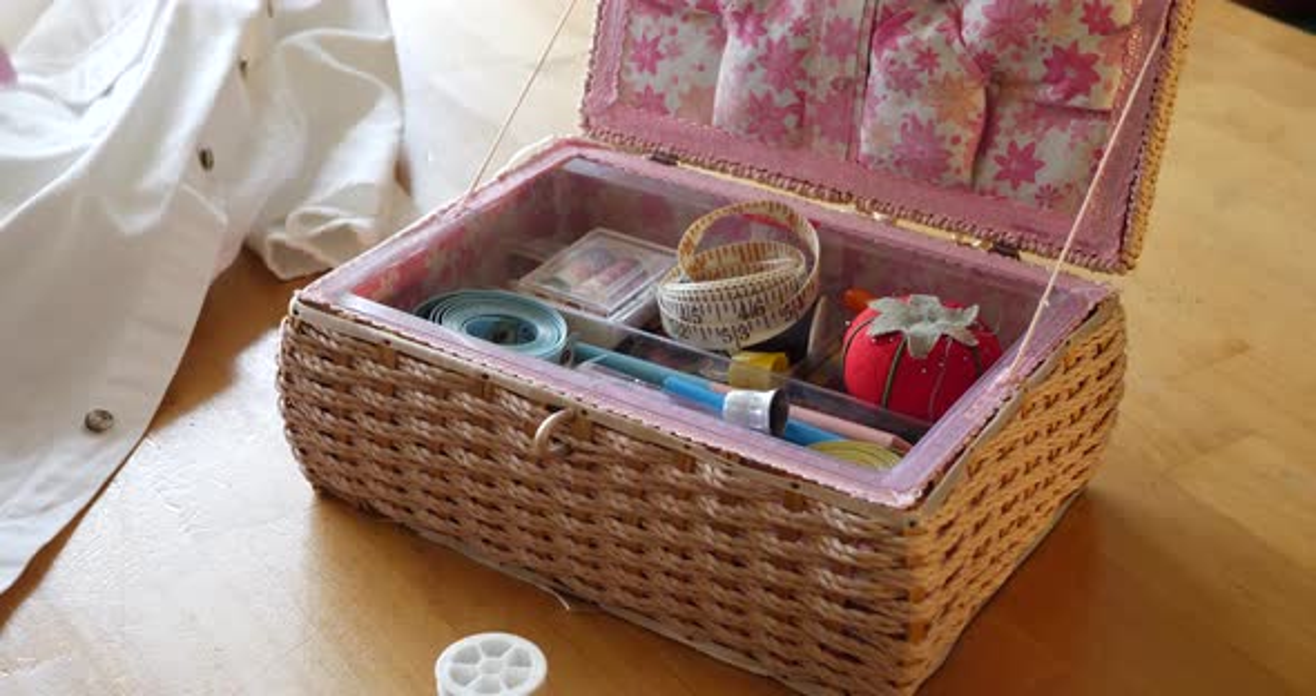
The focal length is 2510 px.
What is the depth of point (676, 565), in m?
0.953
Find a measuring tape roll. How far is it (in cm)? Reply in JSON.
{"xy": [741, 282], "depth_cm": 103.3}
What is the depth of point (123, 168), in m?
1.190
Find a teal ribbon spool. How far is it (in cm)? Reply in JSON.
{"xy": [500, 320], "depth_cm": 104.7}
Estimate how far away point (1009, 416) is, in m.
0.942
